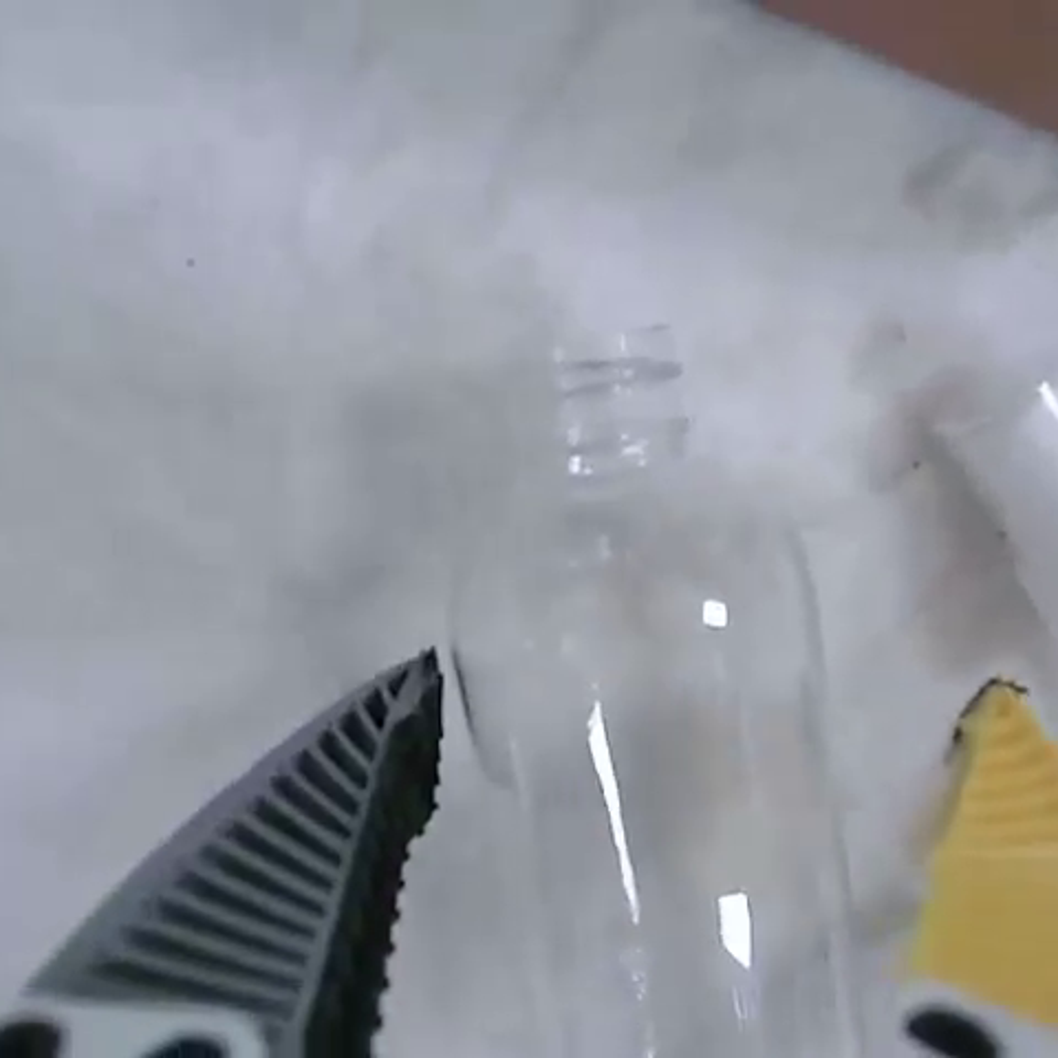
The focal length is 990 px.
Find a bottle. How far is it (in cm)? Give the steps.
Location: (635, 633)
Endpoints: (467, 721), (818, 684)
Apparent span = sqrt((818 - 467)^2 + (721 - 684)^2) = 353 px
Real span ≈ 5.4 cm
Distance from the camera = focal length * real span / apparent span = 990 * 5.4 / 353 = 15.1 cm
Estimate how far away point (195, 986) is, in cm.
8.1
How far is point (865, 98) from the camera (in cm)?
14.3
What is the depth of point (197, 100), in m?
0.129
